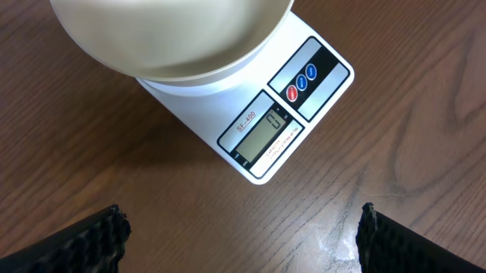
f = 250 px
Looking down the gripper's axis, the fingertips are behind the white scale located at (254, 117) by 0.147 m.
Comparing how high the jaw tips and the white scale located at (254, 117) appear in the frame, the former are lower.
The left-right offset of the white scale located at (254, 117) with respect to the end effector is 0.009 m to the right.
